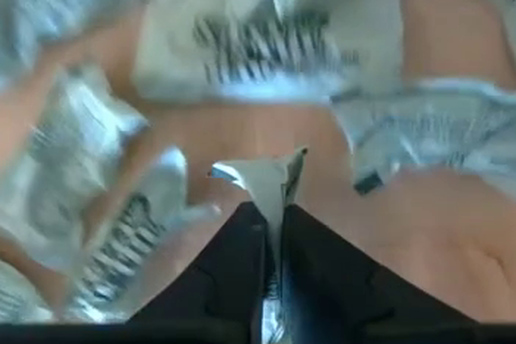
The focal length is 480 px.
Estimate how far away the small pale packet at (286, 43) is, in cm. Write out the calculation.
True span ≈ 5.8 cm
Edge pixels: (143, 27), (402, 56)
Apparent span = √((402 - 143)² + (56 - 27)²) = 261 px
Distance from the camera = focal length · true span / apparent span = 480 · 5.8 / 261 = 10.7 cm
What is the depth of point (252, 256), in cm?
7.8
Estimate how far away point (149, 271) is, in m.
0.123
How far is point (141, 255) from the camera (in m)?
0.115
